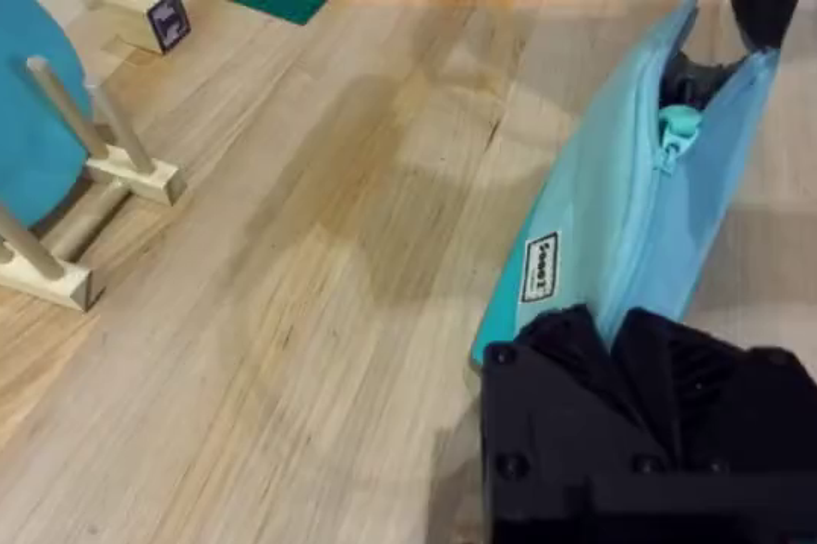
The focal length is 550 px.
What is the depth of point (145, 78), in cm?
33.3
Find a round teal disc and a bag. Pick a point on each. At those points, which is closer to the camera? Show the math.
Round teal disc: at (37, 149), depth ≈ 25.5 cm
Bag: at (620, 228), depth ≈ 21.2 cm
Comparison: 21.2 < 25.5
Closer: bag
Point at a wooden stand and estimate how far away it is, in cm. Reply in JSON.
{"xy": [37, 271], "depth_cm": 24.1}
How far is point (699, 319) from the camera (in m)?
0.291
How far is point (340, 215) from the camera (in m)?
0.298
